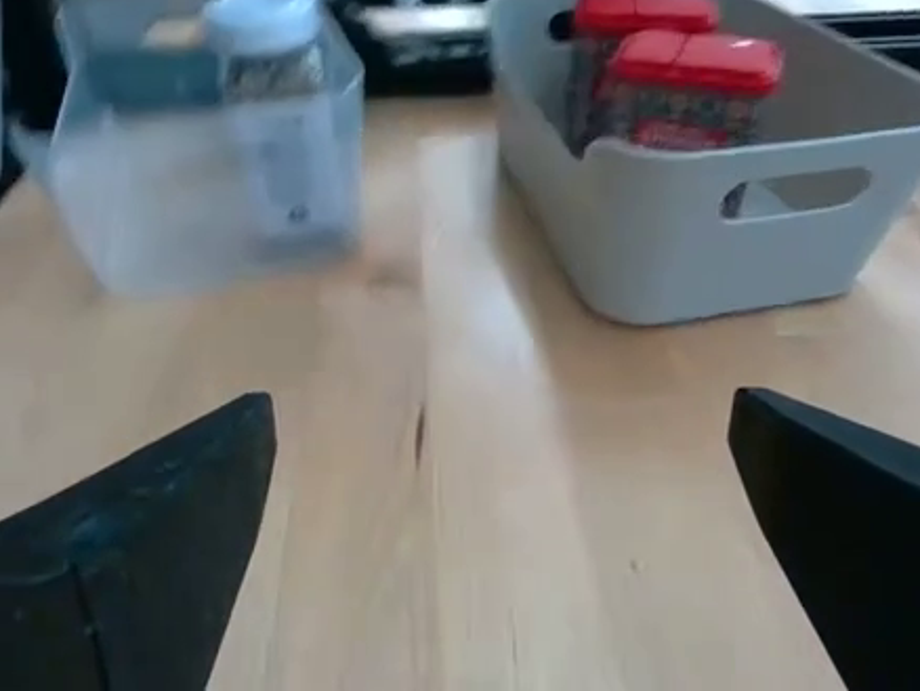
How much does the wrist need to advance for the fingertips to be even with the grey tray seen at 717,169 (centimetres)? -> 14.0 cm.
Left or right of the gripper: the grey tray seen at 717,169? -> Right!
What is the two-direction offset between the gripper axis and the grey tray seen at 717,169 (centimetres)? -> Right by 8.6 cm / up by 2.1 cm.
